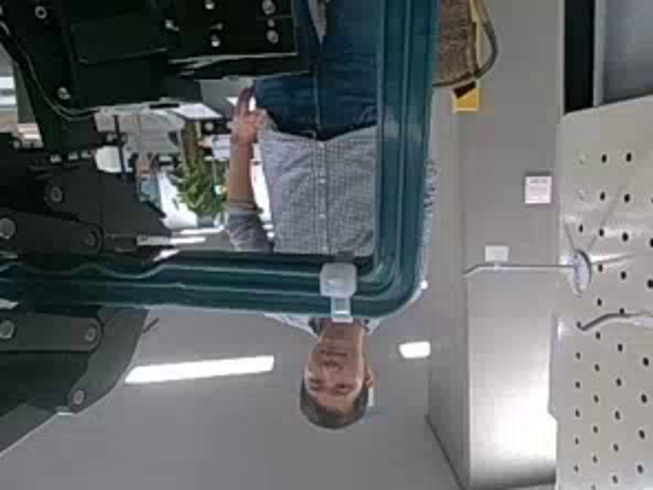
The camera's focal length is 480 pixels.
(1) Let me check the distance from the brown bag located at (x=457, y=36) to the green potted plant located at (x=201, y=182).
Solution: approx 249.9 in
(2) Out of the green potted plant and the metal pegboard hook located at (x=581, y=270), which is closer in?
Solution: The metal pegboard hook, I think.
